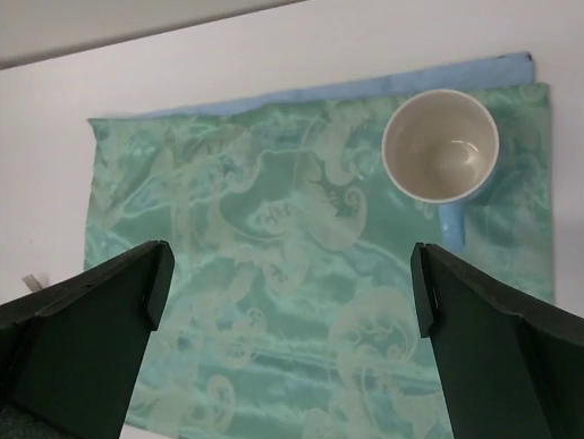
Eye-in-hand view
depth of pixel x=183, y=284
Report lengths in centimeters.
52.9 cm
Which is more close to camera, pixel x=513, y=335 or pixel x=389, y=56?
Pixel x=513, y=335
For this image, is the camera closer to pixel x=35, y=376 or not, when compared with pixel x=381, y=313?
Yep
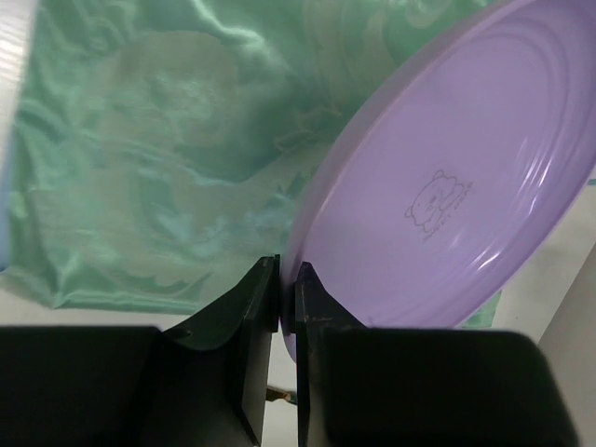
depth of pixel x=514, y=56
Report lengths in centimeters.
15.1 cm
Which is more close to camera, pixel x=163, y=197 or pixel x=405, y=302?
Pixel x=405, y=302
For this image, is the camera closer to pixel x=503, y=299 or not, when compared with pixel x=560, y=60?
Nope
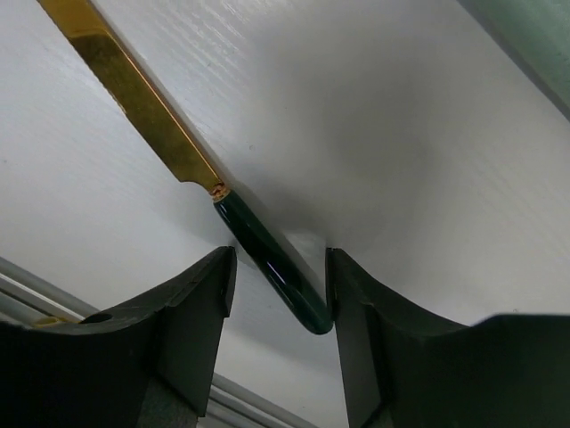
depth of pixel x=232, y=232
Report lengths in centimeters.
14.3 cm
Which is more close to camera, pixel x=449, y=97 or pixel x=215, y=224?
Pixel x=449, y=97
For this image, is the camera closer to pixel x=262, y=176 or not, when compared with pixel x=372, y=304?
Nope
